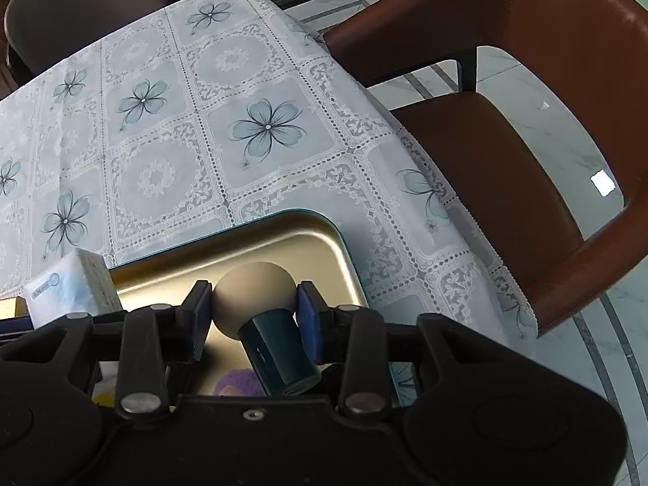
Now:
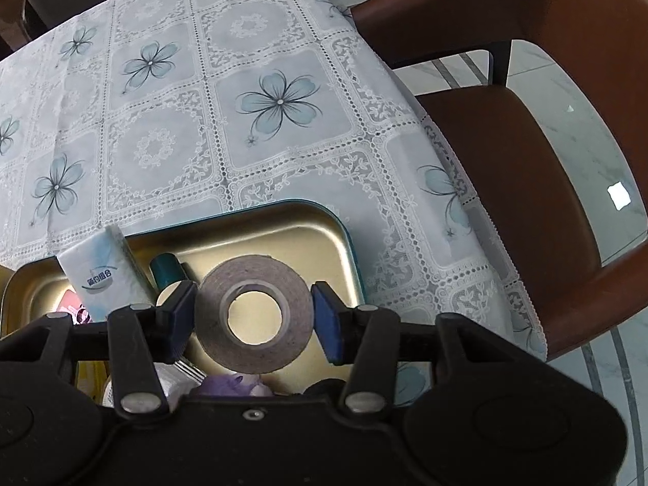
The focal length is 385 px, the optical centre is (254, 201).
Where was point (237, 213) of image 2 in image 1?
[239, 227]
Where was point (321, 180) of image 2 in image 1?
[312, 192]
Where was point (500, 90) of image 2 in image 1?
[471, 96]
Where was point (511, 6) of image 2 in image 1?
[473, 15]
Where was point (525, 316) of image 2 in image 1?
[513, 296]
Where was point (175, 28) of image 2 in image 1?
[163, 66]
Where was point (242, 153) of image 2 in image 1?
[238, 175]
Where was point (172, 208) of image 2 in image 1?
[180, 231]
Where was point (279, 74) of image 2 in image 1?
[265, 101]
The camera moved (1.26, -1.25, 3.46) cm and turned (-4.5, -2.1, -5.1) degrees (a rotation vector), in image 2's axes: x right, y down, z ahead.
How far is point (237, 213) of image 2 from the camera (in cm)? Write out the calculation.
Same point in image 1: (239, 227)
Lens distortion: small
Corrected for the turn = (239, 227) rotated by (4.5, 2.1, 5.1) degrees = (252, 196)
Disparity in y = 196 − 213 = -17 px
Pixels from centre = 196 − 201 = -5 px
Depth = (focal length × move down − pixels from centre × move ahead) / disparity = (385 × (-1.25) − (-5) × 3.46) / (-17) = (-481.25 − (-17.3)) / (-17) = -463.95 / (-17) = 27.3 cm
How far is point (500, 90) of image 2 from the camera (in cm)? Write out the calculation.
Same point in image 1: (471, 96)
Lens distortion: too large to triangulate
Estimated depth ≈ 64.9 cm
